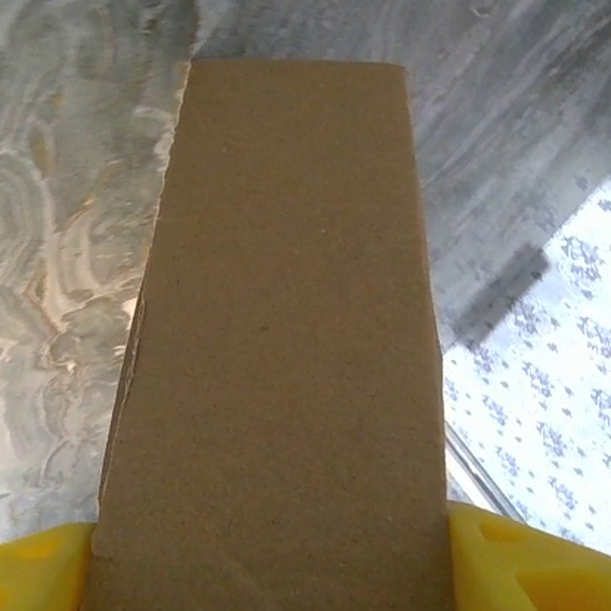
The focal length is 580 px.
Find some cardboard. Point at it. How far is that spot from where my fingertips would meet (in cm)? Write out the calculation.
Where the fingertips would meet: at (251, 544), depth ~ 9.3 cm
Cardboard: at (270, 543), depth ~ 7.7 cm
Forward = object depth - fingertip depth = 7.7 - 9.3 = -1.6 cm
Right of the fingertips ~ 0.2 cm
Down from the fingertips ~ -0.6 cm
Straight-line distance = sqrt(forward**2 + right**2 + down**2) = sqrt((-1.6)**2 + 0.2**2 + (-0.6)**2) = 1.7 cm
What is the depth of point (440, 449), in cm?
8.3
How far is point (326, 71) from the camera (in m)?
0.13
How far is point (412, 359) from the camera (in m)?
0.09
